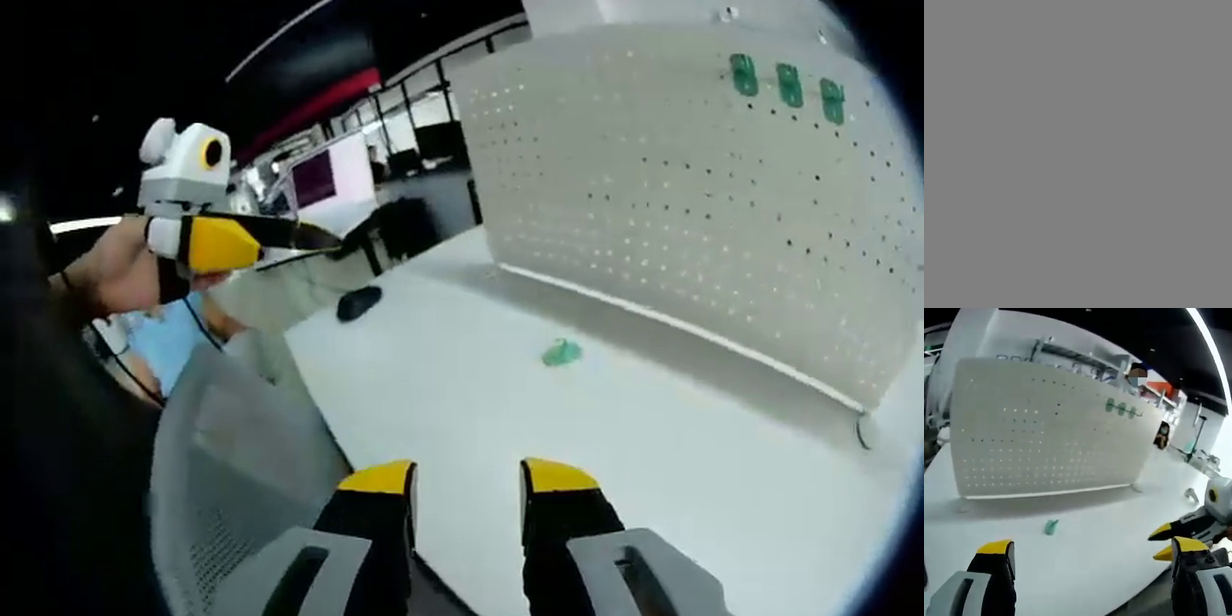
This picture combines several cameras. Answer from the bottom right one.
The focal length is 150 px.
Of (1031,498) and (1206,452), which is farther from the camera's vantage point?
(1206,452)

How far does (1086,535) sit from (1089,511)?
0.329ft

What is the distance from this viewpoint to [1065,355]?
7.097ft

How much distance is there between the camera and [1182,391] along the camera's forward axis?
3.773 meters

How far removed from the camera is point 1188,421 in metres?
4.064

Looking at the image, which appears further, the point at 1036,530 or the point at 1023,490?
the point at 1023,490

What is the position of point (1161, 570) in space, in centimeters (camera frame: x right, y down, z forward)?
(21.3, 28.5, 27.5)

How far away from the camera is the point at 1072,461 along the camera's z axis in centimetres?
46.3

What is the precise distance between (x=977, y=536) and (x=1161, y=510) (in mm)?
646

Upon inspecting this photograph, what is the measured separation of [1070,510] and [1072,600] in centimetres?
26.9

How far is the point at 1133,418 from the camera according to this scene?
1.598 ft

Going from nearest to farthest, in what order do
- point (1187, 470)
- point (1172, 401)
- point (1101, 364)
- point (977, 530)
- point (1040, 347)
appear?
point (977, 530) < point (1187, 470) < point (1040, 347) < point (1101, 364) < point (1172, 401)

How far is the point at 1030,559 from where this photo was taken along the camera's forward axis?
0.864 ft

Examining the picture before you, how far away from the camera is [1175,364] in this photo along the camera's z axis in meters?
2.478

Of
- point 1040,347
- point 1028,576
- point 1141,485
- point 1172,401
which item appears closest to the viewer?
point 1028,576

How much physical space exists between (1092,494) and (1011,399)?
415 millimetres

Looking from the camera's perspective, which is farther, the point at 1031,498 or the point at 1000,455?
the point at 1031,498

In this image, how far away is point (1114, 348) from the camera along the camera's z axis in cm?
258.1

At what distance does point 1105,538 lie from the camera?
0.364 meters

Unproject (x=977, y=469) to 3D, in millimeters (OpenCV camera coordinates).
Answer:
(-265, 14, 334)

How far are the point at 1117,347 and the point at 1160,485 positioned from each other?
130.67 inches

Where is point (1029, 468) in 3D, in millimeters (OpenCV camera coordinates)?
(-135, 17, 408)

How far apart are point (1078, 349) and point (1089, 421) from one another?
2.862 m
